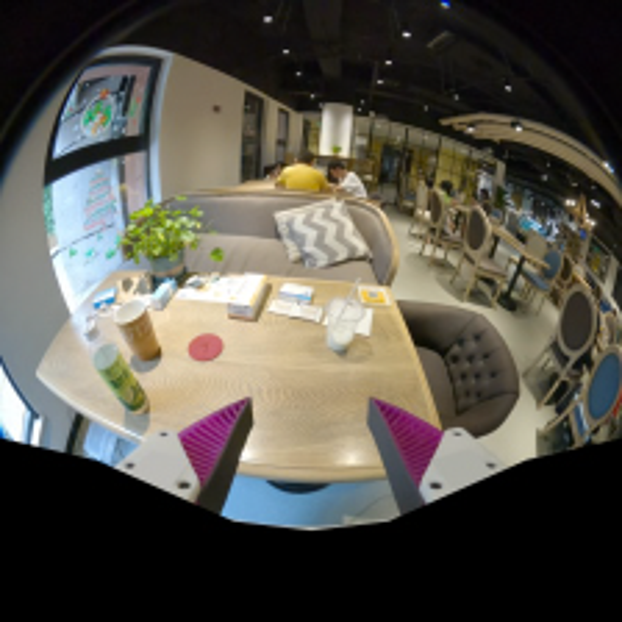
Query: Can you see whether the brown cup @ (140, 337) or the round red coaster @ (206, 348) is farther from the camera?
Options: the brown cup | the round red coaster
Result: the round red coaster
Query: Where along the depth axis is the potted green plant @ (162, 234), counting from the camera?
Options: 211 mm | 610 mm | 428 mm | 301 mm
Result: 610 mm
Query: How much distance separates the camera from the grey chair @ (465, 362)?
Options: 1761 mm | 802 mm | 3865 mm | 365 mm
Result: 802 mm
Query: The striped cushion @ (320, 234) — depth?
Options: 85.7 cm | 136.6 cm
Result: 136.6 cm
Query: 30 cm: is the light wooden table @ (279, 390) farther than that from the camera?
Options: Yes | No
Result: Yes
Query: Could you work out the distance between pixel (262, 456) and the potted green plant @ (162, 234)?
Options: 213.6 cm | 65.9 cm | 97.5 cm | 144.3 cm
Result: 65.9 cm
